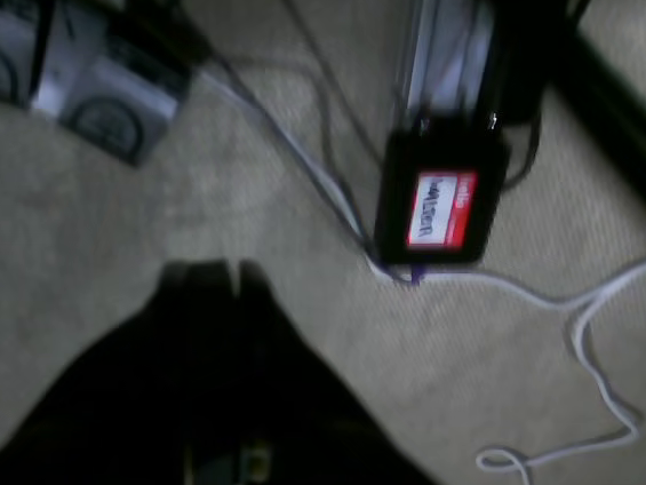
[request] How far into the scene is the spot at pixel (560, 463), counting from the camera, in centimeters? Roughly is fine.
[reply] About 100 cm from the camera.
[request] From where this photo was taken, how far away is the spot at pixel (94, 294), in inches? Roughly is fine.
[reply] Its depth is about 28 in.
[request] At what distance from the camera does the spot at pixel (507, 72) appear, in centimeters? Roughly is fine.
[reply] Its depth is about 56 cm.
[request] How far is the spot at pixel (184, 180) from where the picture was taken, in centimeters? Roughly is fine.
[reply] Somewhere near 64 cm.
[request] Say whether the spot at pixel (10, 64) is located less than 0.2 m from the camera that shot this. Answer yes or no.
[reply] no
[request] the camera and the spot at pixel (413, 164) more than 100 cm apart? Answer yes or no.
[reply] no
